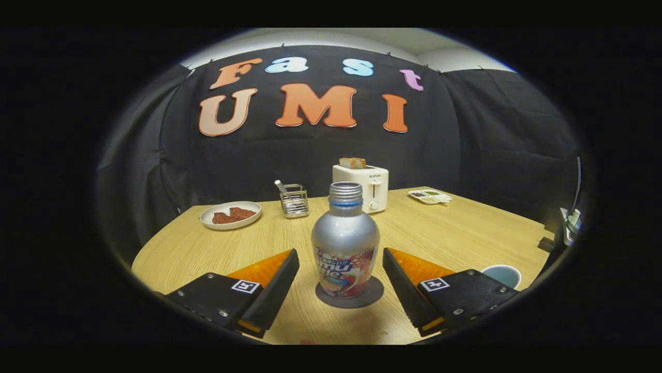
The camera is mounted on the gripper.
<question>To reach the small divided dish at (430,196), which vertical direction in the picture must the round dark coaster at (373,295) travel?
(A) down
(B) up</question>
<answer>B</answer>
<question>The small divided dish at (430,196) stays put while the silver bottle is moved to it. Is that move closer to the camera or farther from the camera?
(A) closer
(B) farther</question>
<answer>B</answer>
<question>where is the silver bottle at (345,238) relative to the round dark coaster at (373,295) in camera left/right, up/down, forward/back terms?
(A) left 4.1 cm, down 10.7 cm, back 3.8 cm
(B) left 4.1 cm, up 10.7 cm, back 3.8 cm
(C) right 4.1 cm, down 10.7 cm, back 3.8 cm
(D) right 4.1 cm, up 10.7 cm, back 3.8 cm</question>
<answer>B</answer>
